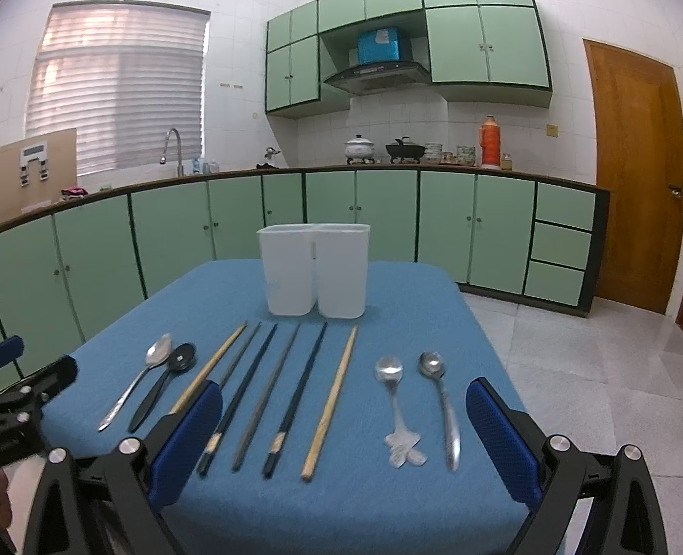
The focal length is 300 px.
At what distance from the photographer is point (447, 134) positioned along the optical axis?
2.088 meters

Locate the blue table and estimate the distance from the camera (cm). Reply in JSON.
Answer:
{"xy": [394, 314], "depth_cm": 42.8}

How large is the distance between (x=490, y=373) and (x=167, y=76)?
2561mm

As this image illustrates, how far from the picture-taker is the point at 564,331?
1.288 m

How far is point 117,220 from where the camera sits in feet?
3.916

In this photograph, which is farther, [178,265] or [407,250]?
[407,250]

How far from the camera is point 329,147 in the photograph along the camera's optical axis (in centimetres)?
272.2

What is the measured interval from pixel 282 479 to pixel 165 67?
101.12 inches

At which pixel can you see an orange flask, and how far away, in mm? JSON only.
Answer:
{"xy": [489, 140], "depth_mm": 1519}

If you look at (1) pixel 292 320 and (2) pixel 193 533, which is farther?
(1) pixel 292 320

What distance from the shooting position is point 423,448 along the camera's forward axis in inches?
7.85

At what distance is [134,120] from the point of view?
4.944ft

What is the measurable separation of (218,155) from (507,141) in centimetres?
225.7

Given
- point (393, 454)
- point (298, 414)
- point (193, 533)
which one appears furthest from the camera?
point (298, 414)

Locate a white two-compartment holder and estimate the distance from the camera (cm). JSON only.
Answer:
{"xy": [314, 269], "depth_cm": 41.7}

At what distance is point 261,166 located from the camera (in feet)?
6.807

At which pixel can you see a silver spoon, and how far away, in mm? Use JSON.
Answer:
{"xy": [158, 352], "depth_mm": 308}

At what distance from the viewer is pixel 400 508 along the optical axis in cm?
15.1

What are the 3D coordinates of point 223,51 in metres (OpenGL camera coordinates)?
(-1.021, 1.974, -1.913)

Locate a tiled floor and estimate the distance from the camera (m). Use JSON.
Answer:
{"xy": [590, 363], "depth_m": 1.000}

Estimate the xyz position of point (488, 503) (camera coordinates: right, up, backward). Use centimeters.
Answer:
(10.0, -15.1, -14.2)

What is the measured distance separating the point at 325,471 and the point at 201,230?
170.6cm
